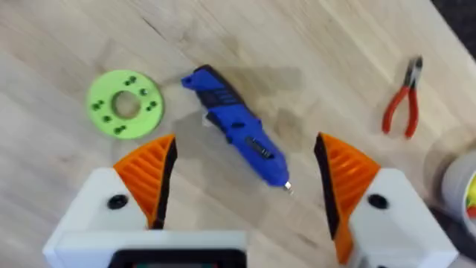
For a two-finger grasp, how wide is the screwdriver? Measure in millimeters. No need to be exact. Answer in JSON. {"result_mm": 51}
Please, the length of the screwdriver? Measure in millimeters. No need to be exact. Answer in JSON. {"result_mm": 206}
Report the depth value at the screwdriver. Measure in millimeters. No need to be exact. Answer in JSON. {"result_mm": 361}
